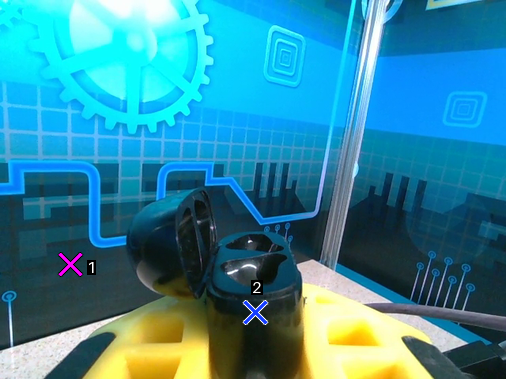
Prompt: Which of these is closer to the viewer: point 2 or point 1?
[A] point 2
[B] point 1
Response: A

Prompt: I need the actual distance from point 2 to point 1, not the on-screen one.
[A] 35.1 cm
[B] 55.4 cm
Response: B

